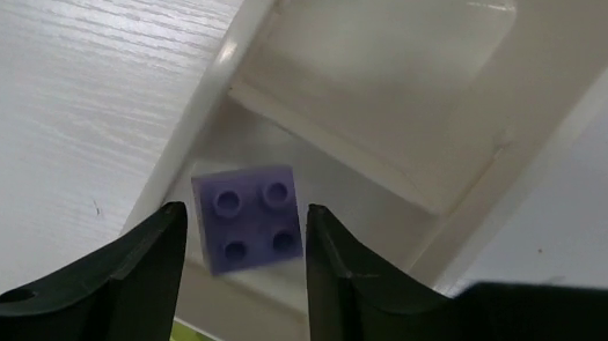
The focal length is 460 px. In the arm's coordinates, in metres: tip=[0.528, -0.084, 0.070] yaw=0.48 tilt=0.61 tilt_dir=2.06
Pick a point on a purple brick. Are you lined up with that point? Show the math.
Purple brick: pixel (248, 217)
Going straight down, the gripper lands at: (237, 214)
Error right in the image ≈ 0.004 m
Error up in the image ≈ -0.001 m
Image right, in the arm's axes = (cos(yaw), sin(yaw)) = (cos(0.48), sin(0.48)) = (0.887, 0.462)
Image up, in the arm's axes = (-sin(yaw), cos(yaw)) = (-0.462, 0.887)
Move = error right × image right + error up × image up = 0.004 × (0.887, 0.462) + (-0.001) × (-0.462, 0.887) = (0.004, 0.001) m
Target = tip + move = (0.528, -0.084) + (0.004, 0.001) = (0.532, -0.083) m
Distance to move = √(0.004² + 0.001²) = 0.004 m
Lined up (within 0.02 m)? 0.004 < 0.02, so yes
